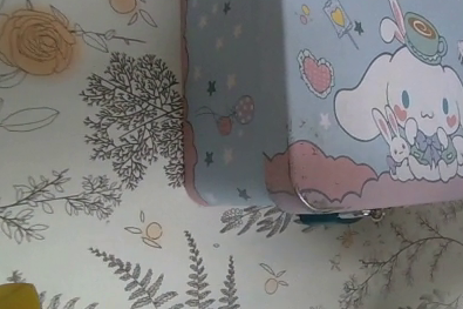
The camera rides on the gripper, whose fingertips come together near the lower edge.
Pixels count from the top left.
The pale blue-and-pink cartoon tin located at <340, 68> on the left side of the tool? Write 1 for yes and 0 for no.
0
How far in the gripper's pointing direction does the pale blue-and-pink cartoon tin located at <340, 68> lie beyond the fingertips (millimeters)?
about 100mm
